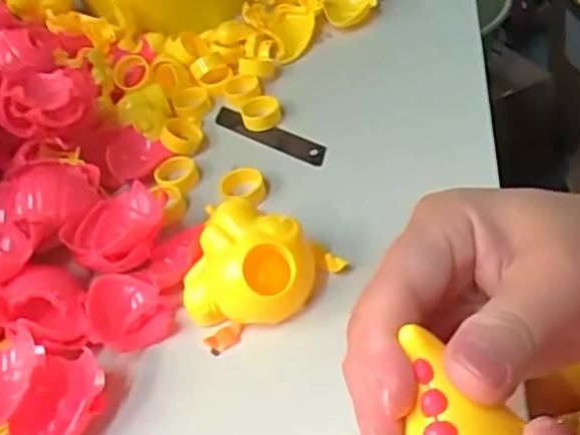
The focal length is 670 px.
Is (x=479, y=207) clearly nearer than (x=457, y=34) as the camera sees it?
Yes

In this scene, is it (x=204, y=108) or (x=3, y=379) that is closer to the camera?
(x=3, y=379)

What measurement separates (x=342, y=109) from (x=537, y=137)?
0.757 metres

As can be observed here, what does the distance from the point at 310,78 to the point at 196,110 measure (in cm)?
10.5

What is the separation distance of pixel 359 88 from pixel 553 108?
2.650 ft

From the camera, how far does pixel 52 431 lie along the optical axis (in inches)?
11.58

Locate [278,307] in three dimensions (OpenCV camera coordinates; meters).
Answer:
(-0.006, 0.042, 0.315)

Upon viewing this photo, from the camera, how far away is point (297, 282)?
31.3 cm

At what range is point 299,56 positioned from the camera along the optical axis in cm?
49.2

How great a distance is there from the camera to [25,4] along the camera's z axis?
0.571 m

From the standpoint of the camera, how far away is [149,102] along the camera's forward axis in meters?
0.459

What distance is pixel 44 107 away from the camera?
386 mm

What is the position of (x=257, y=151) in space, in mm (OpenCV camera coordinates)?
(-21, -42, 425)

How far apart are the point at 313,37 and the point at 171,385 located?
29.7 cm

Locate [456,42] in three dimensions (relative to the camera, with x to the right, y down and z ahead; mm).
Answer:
(148, -155, 584)

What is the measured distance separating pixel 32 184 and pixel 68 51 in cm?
21.5

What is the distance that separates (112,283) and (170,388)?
6.7 centimetres

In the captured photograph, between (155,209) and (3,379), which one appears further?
(155,209)

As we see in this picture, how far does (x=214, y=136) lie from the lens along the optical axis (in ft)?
1.466

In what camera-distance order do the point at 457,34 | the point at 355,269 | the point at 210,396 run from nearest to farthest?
1. the point at 210,396
2. the point at 355,269
3. the point at 457,34

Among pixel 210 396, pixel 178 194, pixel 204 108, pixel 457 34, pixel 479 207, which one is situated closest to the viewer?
pixel 479 207

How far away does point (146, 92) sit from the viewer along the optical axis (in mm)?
462

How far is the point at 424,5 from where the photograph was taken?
54.2 centimetres
